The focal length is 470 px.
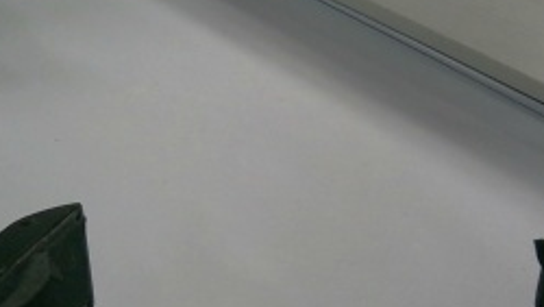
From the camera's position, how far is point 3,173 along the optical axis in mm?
210

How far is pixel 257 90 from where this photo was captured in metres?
0.245

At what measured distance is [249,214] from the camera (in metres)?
0.193

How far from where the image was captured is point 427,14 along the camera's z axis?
25.8 cm

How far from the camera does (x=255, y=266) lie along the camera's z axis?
176 millimetres

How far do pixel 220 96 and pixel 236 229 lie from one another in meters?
0.080

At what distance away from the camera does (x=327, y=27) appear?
0.918 feet

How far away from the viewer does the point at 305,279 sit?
0.172m

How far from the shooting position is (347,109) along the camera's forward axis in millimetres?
233

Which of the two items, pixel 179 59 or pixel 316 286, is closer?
pixel 316 286

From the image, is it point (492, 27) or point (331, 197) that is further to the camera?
point (492, 27)

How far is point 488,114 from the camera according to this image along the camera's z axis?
22.8 centimetres

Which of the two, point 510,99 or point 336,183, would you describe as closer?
point 336,183

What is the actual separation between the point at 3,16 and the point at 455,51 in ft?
0.864

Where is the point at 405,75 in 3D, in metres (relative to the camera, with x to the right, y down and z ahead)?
(0.069, -0.040, 0.249)

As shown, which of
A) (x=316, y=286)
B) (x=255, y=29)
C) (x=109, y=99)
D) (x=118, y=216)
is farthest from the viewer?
(x=255, y=29)

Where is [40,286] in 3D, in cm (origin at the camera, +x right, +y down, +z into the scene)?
(-3.5, 2.0, 7.0)

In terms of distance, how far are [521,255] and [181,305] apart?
0.129 m

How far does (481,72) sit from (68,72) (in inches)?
8.42

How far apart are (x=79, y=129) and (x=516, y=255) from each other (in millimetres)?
199

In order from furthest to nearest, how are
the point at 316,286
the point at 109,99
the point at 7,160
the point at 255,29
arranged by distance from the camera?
the point at 255,29
the point at 109,99
the point at 7,160
the point at 316,286

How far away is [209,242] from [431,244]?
0.284ft

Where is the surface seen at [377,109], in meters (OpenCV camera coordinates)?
(0.051, -0.021, 0.233)
